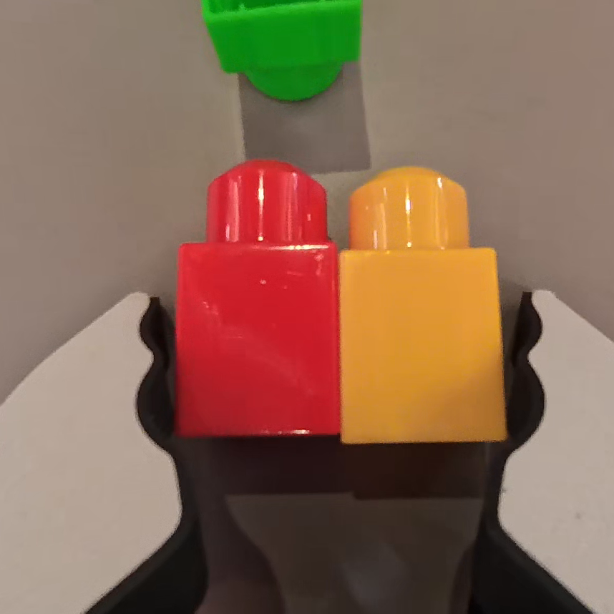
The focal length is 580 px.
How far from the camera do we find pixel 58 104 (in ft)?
0.527

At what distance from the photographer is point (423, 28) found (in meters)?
0.158

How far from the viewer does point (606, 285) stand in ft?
0.457

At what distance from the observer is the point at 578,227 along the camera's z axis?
143 mm

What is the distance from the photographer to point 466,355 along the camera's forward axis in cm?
10.9
